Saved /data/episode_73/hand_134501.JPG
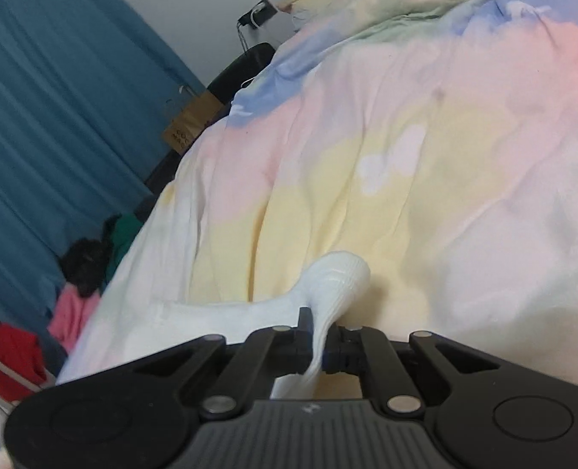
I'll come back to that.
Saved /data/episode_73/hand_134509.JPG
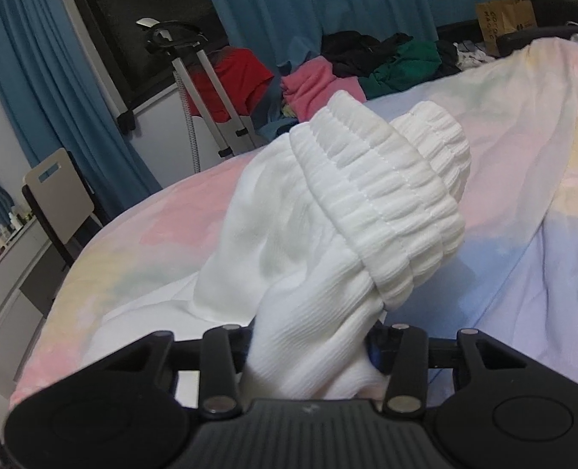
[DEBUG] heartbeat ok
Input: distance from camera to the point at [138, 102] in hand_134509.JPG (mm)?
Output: Approx. 1565 mm.
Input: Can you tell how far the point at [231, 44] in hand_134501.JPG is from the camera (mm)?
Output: Approx. 1201 mm.
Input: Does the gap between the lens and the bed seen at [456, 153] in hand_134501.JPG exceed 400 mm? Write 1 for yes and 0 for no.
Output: 0
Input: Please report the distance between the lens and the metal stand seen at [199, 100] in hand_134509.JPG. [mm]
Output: Approx. 1013 mm.
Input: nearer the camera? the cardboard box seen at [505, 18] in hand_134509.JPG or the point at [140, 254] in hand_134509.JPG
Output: The point at [140, 254] in hand_134509.JPG.
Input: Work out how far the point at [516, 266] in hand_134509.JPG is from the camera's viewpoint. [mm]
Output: Approx. 185 mm.
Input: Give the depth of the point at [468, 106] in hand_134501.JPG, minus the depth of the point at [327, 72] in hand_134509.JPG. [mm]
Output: -942 mm.
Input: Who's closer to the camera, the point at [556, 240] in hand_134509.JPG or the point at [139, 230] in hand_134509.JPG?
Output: The point at [556, 240] in hand_134509.JPG.
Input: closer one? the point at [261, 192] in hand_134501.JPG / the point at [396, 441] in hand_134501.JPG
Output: The point at [396, 441] in hand_134501.JPG.
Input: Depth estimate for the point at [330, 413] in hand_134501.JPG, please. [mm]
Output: Approx. 56 mm.
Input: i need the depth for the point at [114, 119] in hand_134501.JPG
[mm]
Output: Approx. 1212 mm.
